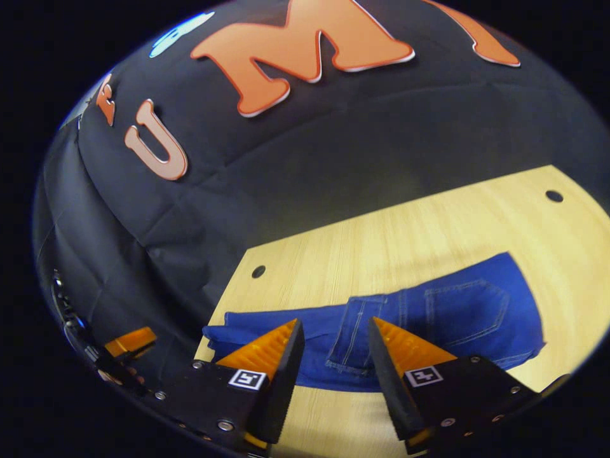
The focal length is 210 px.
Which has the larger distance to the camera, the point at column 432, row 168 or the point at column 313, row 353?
The point at column 432, row 168
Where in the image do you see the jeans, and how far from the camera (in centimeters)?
column 430, row 318, 22.6 cm
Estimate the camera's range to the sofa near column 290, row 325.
Not in the image
